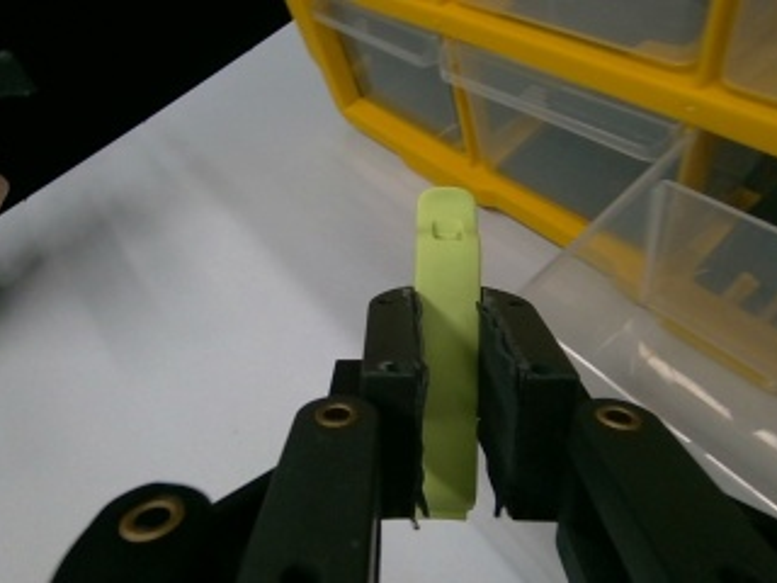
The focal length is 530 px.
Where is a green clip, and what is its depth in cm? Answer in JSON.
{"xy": [447, 234], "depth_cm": 9.3}
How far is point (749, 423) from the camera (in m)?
0.21
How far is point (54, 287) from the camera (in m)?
0.40
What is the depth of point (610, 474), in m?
0.06
